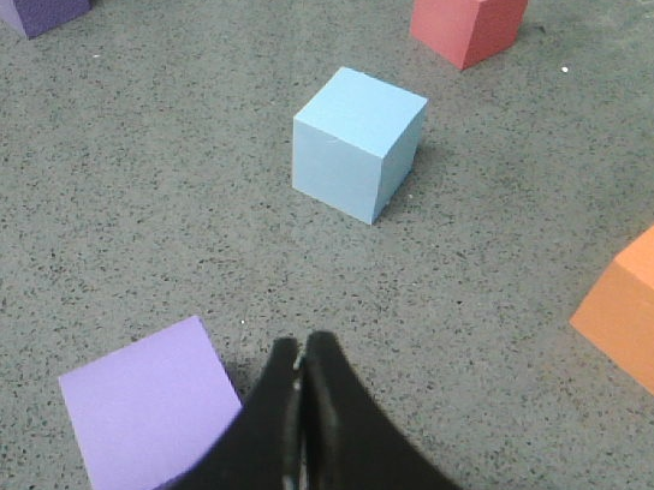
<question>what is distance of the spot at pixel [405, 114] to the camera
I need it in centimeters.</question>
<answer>It's 34.7 cm away.</answer>
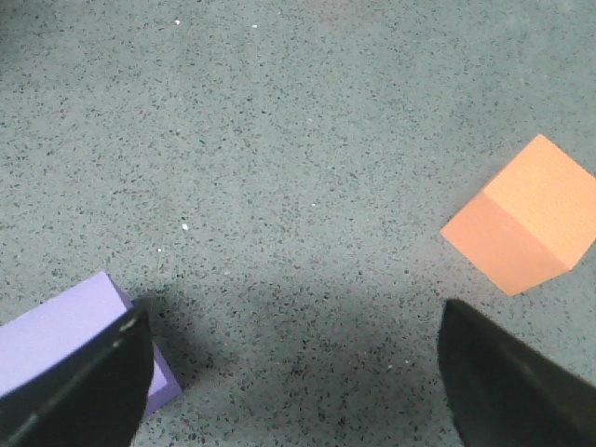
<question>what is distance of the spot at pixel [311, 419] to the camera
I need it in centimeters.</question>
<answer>It's 25.1 cm away.</answer>
